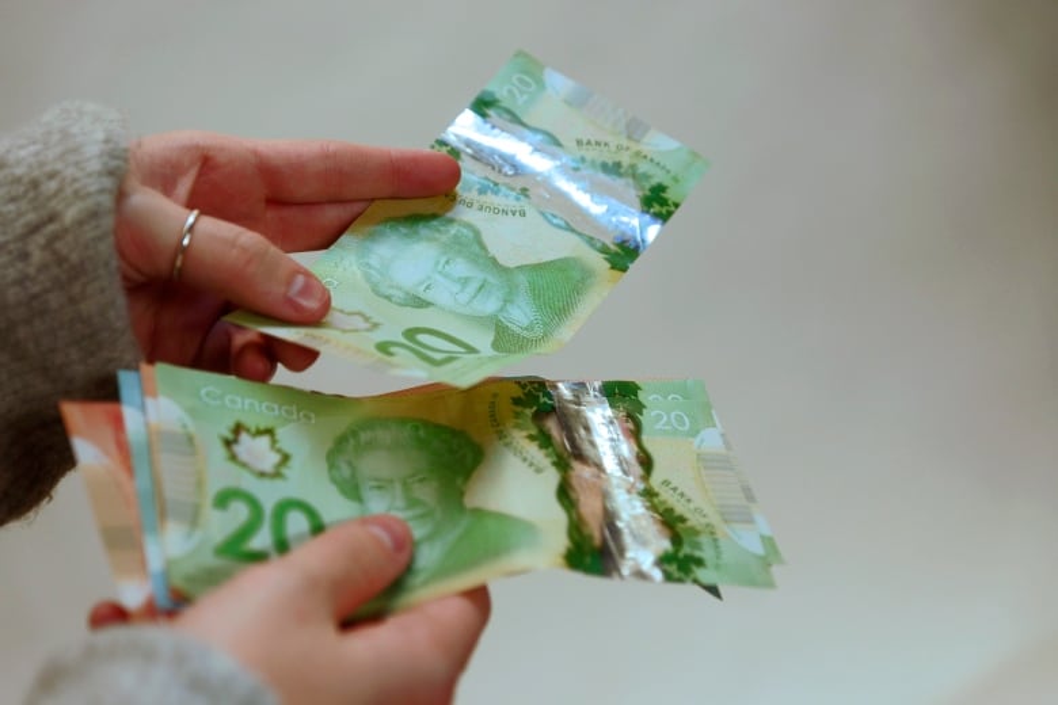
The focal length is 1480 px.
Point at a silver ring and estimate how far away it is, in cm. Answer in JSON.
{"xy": [183, 244], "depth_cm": 37.6}
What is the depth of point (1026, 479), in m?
0.527
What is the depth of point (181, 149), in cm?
41.2
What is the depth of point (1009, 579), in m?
0.515
